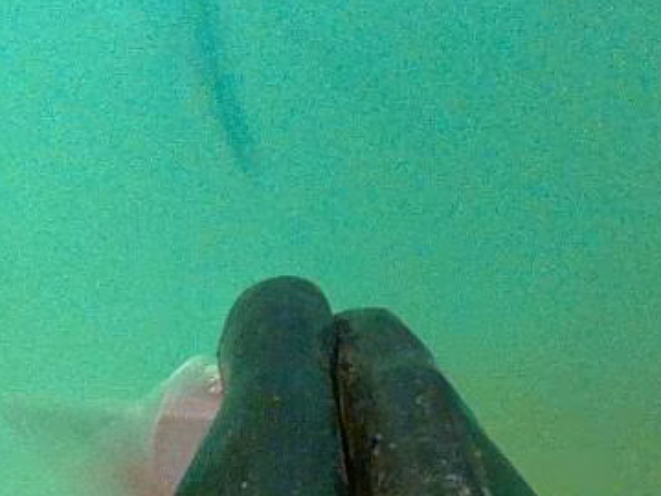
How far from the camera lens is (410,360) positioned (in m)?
0.077

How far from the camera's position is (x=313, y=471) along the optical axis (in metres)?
0.061

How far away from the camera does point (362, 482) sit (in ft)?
0.212

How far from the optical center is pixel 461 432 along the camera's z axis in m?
0.067

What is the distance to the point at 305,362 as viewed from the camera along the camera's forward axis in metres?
0.075

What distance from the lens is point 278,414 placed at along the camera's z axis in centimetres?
6.6
